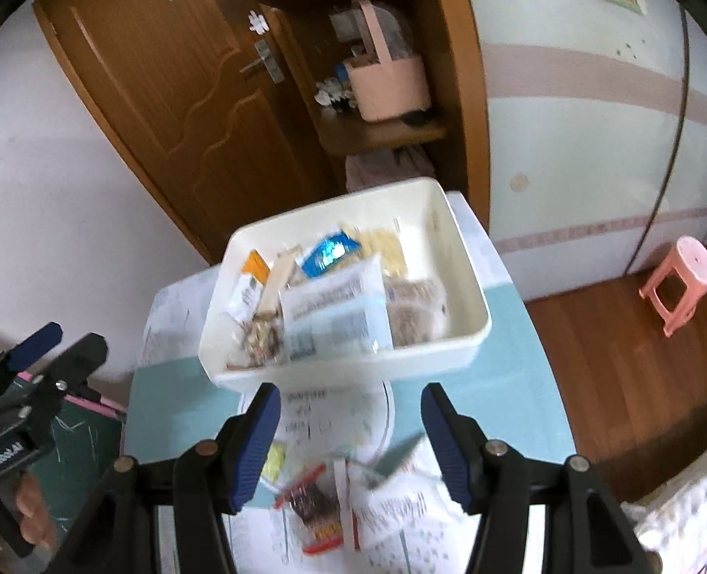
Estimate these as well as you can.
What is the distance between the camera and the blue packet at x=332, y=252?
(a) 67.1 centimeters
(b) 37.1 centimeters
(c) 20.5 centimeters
(b)
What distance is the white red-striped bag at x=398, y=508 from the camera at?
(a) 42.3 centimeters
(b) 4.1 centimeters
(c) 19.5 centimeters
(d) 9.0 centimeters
(c)
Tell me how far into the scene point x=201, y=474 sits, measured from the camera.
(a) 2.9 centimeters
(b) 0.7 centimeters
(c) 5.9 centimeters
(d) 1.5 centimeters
(c)
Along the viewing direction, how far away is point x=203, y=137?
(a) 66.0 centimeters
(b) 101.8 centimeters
(b)
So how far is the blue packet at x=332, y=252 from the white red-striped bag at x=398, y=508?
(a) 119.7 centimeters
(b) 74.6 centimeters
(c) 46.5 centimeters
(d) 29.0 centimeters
(d)
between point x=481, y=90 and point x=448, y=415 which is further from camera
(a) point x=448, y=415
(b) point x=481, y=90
(b)
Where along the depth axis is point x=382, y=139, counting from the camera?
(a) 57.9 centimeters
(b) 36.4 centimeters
(a)
